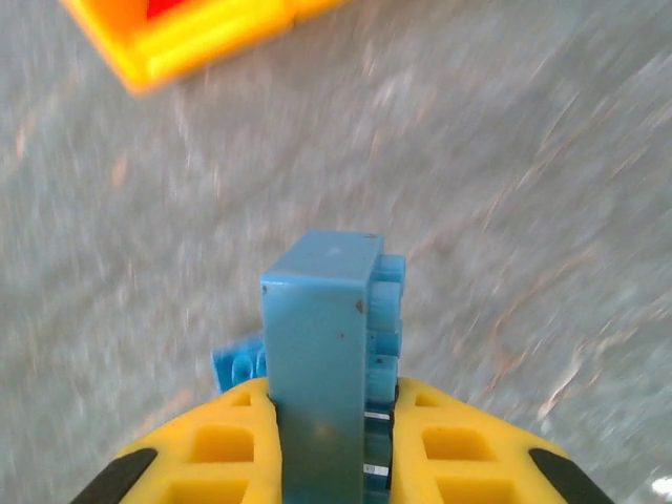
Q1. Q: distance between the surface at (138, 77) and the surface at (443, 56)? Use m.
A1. 0.192 m

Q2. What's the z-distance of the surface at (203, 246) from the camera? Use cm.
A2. 26.7 cm

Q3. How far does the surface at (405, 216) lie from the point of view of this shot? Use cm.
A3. 22.9 cm

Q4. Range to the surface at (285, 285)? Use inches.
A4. 2.8 in

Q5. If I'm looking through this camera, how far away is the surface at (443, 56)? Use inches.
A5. 9.3 in

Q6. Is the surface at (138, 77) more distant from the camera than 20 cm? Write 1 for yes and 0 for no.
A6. 1

